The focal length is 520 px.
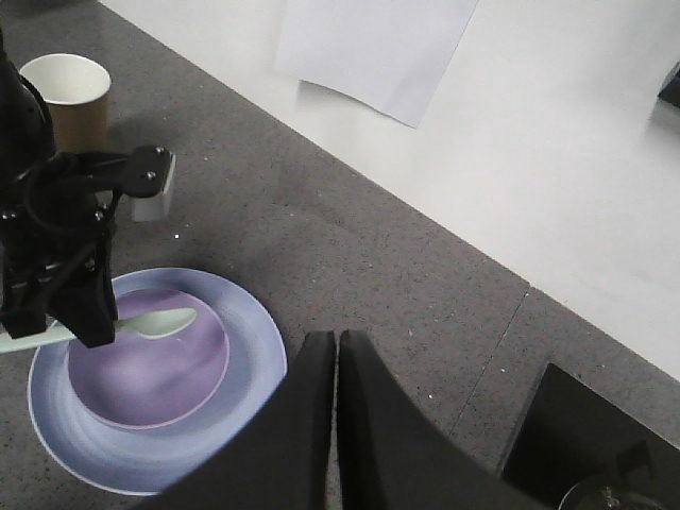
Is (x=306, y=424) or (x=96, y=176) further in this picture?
(x=96, y=176)

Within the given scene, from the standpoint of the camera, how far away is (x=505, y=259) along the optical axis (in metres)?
0.698

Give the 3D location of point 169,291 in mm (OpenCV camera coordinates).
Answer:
(-163, 42, 488)

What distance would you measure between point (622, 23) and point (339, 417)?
0.513 meters

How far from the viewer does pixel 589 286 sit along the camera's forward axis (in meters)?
0.648

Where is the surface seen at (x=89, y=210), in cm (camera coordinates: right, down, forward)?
(-16.5, -2.3, 33.8)

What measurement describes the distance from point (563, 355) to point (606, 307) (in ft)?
0.281

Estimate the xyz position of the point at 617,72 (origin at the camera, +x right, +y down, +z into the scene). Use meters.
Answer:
(0.262, -0.168, 0.504)

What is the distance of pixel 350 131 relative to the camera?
28.73 inches

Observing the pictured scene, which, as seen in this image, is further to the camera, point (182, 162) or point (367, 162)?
point (367, 162)

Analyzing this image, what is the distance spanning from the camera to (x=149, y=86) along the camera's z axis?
0.770 m

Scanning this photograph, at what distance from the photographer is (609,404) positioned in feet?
1.945

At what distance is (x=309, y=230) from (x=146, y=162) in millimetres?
333

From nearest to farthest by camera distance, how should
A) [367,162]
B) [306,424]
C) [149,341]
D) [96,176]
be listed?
[306,424]
[96,176]
[149,341]
[367,162]

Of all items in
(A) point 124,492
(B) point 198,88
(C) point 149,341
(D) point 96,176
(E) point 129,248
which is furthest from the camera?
(B) point 198,88

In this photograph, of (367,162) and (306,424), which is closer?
(306,424)

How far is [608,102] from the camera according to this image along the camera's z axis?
1.716 feet

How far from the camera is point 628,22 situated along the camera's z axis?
47.7cm

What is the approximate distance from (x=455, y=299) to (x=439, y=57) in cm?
28.6

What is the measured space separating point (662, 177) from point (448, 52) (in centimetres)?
25.8

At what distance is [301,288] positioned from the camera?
0.597 m

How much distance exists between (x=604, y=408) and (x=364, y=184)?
0.404 metres

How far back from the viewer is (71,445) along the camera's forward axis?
42.2 centimetres
